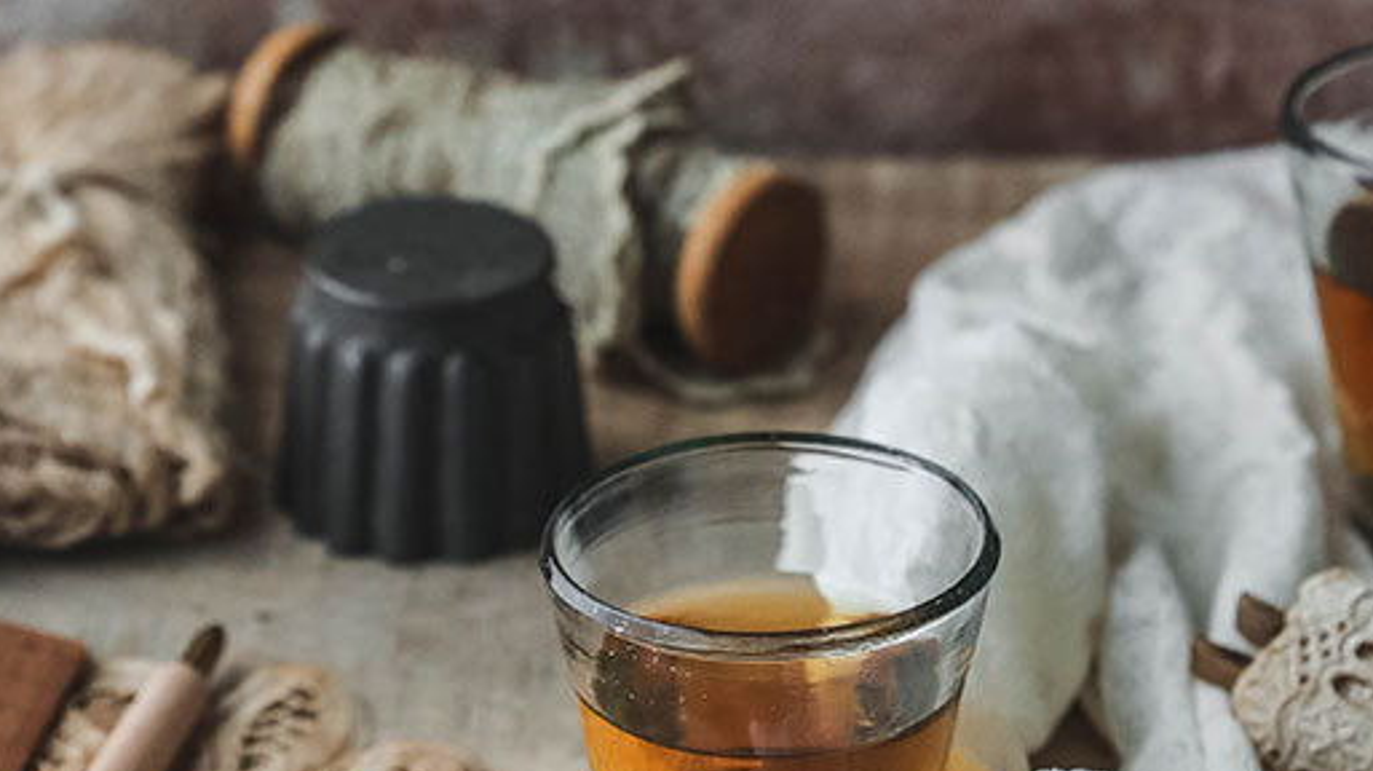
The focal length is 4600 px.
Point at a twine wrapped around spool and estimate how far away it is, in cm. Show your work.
Location: (558, 172)
Edges: (236, 76), (820, 285)
Span in the image = √((820 − 236)² + (285 − 76)²) = 620 px
True span ≈ 11.8 cm
Distance from the camera = focal length × true span / span in the image = 4600 × 11.8 / 620 = 87.5 cm
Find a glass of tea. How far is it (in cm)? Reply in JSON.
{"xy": [772, 721], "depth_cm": 63.8}
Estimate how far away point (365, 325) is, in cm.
79.0
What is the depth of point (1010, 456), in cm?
74.4
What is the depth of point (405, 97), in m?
0.893
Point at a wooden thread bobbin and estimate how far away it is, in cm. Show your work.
Location: (681, 210)
Edges: (236, 70), (820, 290)
Span in the image = √((820 − 236)² + (290 − 70)²) = 624 px
True span ≈ 11.7 cm
Distance from the camera = focal length × true span / span in the image = 4600 × 11.7 / 624 = 86.2 cm
